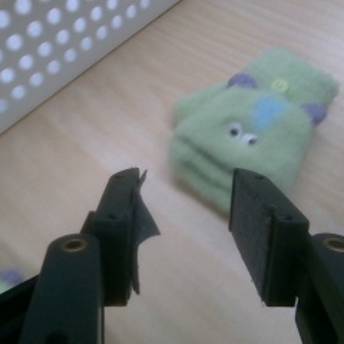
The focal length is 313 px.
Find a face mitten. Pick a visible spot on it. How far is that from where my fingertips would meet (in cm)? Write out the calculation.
Where the fingertips would meet: pixel (181, 189), depth: about 11.2 cm
Face mitten: pixel (251, 129), depth: about 17.8 cm
Ahead = object depth - fingertip depth = 17.8 - 11.2 = 6.6 cm
Right of the fingertips: about 4.5 cm
Down from the fingertips: about -3.1 cm
Distance = sqrt(ahead^2 + right^2 + down^2) = sqrt(6.6^2 + 4.5^2 + (-3.1)^2) = 8.6 cm
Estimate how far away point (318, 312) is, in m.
0.063
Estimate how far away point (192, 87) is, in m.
0.227
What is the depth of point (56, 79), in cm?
22.7
